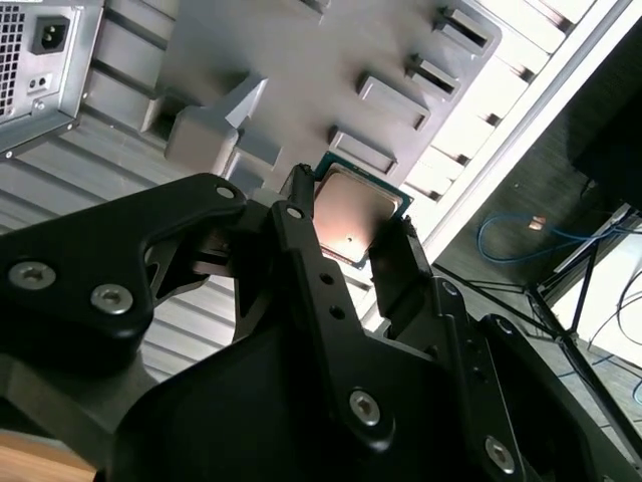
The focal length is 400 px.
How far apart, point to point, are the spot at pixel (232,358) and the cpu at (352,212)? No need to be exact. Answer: It comes to 90 millimetres.
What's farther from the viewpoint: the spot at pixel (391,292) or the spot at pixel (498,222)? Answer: The spot at pixel (498,222), it's more distant.
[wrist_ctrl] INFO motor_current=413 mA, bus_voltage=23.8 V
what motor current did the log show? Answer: The log shows a motor current of 413 mA.
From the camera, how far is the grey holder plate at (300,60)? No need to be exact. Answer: It's 301 millimetres away.
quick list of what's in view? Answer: A black gripper, a processor, a grey plate with raised slots, a metal box with a power socket, and some cables on the right.
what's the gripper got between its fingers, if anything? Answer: a CPU chip
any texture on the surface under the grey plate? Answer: It has parallel ridges or slats running across it.
